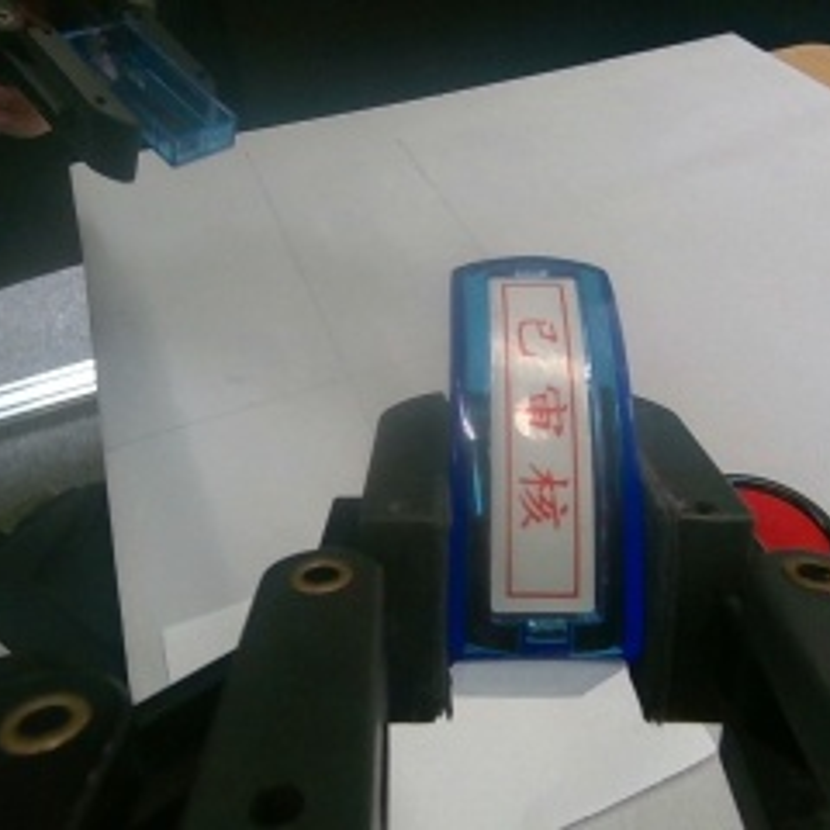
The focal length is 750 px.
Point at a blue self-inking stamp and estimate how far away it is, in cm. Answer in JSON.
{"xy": [544, 465], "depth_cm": 8.9}
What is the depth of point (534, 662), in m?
0.086
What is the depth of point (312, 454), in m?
0.307
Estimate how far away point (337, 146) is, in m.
0.479
